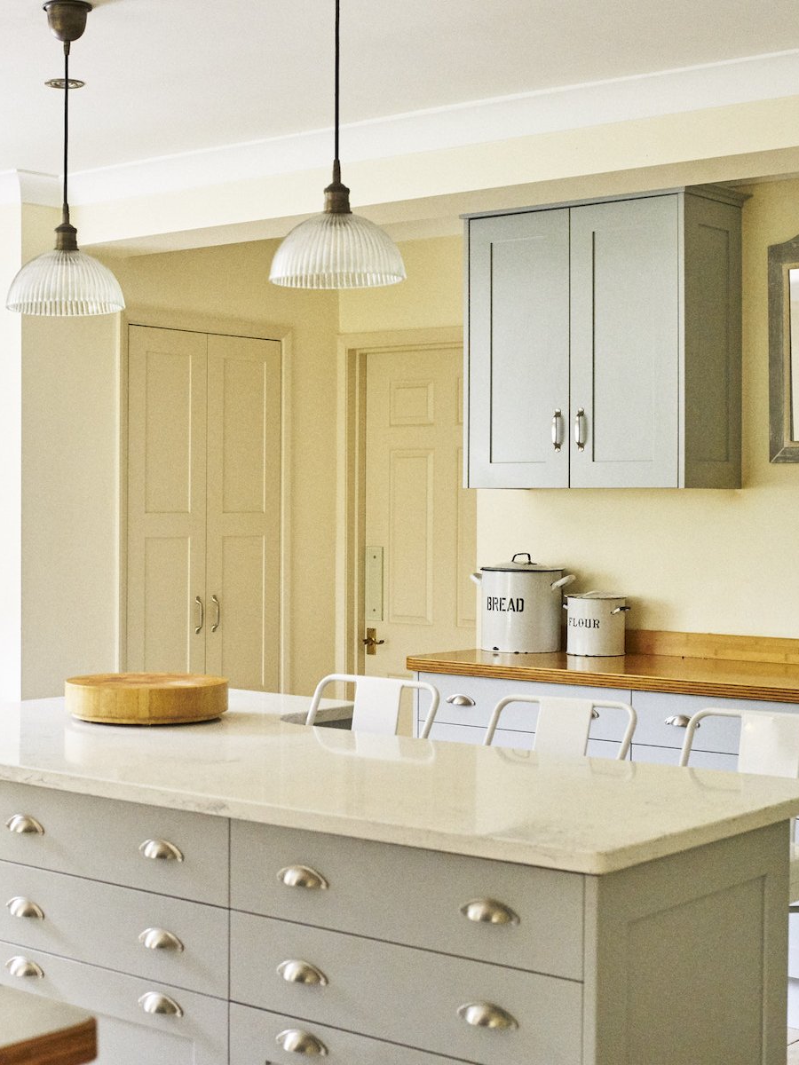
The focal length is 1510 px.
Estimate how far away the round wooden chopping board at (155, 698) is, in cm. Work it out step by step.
Edge pixels: (65, 698), (228, 698)
True span ≈ 36.6 cm
Span in the image = 228 − 65 = 163 px
Distance from the camera = focal length × true span / span in the image = 1510 × 36.6 / 163 = 339.1 cm
